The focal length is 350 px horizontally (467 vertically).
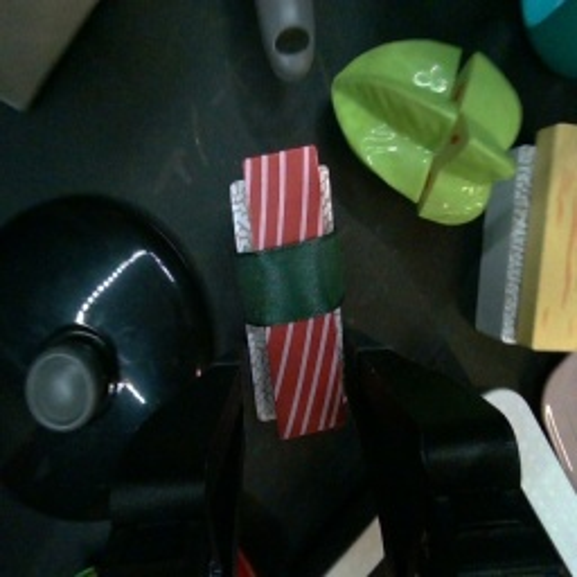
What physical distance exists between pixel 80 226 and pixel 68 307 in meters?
0.03

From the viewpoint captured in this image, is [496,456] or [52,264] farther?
[52,264]

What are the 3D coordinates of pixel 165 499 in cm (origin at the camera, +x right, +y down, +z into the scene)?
(-2.4, 3.1, 6.9)

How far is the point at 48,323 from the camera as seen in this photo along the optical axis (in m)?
0.15

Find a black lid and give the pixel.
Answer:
(100, 339)

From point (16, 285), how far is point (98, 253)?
3.4 cm

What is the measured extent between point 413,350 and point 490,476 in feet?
0.34

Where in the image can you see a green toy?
(429, 131)

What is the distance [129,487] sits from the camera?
2.72 inches

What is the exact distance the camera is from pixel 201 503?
0.07 m

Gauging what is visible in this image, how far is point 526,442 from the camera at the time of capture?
0.17m

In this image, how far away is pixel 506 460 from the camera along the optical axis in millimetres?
72

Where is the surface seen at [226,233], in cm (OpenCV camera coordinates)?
(-2.8, -1.9, 15.7)

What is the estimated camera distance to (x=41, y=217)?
0.472 ft

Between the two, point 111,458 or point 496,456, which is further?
point 111,458

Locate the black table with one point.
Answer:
(158, 147)

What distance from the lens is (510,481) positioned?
0.07 metres

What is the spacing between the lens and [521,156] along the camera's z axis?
14.7 centimetres

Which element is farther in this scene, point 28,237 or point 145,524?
point 28,237
